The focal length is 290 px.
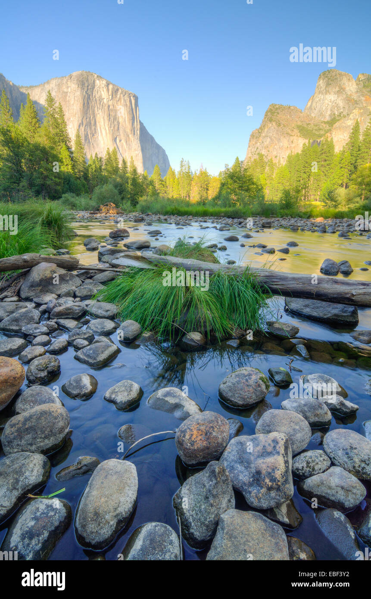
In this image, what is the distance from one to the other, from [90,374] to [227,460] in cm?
156

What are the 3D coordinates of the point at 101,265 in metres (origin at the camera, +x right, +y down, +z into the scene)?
(-1.72, -0.70, 5.82)

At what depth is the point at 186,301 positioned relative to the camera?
378cm

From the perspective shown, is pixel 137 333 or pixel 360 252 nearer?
pixel 137 333

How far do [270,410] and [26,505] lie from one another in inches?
61.2

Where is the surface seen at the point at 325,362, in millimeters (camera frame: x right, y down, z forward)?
(1519, 685, 3092)

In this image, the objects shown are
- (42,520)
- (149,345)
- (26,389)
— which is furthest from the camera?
(149,345)

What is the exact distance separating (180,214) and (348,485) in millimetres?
28685

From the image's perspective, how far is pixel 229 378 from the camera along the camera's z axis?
2479 millimetres

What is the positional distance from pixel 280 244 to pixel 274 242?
0.77m

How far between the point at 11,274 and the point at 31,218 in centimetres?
318

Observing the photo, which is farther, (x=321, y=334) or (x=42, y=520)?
(x=321, y=334)

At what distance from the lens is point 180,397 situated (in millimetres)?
2338

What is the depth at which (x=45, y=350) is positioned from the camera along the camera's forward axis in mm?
3078

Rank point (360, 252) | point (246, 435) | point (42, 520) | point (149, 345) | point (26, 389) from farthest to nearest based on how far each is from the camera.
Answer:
point (360, 252)
point (149, 345)
point (26, 389)
point (246, 435)
point (42, 520)

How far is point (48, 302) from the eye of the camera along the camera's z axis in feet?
14.0

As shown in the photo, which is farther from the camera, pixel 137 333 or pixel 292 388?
pixel 137 333

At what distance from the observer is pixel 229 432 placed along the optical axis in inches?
79.3

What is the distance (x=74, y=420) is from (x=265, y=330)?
256cm

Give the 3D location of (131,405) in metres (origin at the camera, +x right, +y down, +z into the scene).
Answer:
(-0.44, 0.86, 2.32)

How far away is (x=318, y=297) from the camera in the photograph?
398cm

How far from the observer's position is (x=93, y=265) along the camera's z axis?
5.71 m

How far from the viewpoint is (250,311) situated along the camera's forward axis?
12.5 feet
